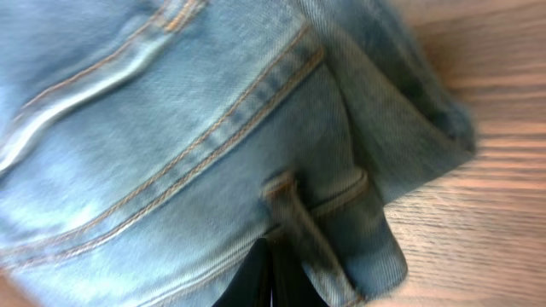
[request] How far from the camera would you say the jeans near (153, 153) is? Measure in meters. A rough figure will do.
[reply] 0.14 meters
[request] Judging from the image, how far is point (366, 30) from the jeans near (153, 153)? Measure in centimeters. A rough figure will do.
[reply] 11 centimeters
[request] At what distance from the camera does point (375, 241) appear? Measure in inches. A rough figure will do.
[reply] 5 inches
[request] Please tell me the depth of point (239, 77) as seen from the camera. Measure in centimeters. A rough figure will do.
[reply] 11 centimeters
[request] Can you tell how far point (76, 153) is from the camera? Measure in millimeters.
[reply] 152 millimeters
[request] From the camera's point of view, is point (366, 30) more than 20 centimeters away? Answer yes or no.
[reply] no
